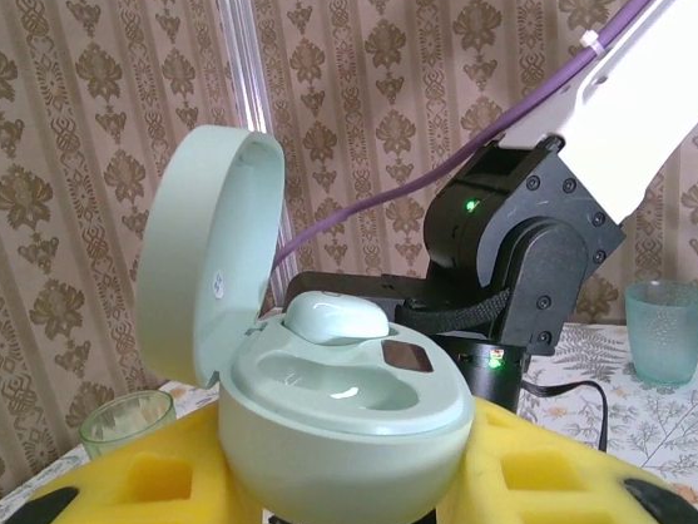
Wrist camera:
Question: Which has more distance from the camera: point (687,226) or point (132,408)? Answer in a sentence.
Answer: In terms of distance to the camera, between point (132,408) and point (687,226) the larger belongs to point (687,226).

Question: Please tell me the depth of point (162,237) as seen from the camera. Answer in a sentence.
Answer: From the lens, point (162,237) is about 6.4 cm away.

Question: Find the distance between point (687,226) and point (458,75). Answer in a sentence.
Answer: A straight line from point (687,226) to point (458,75) would be 37.3 cm long.

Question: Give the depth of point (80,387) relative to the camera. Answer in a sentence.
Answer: Looking through the camera, point (80,387) is about 59.8 cm away.

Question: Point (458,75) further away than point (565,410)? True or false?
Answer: True

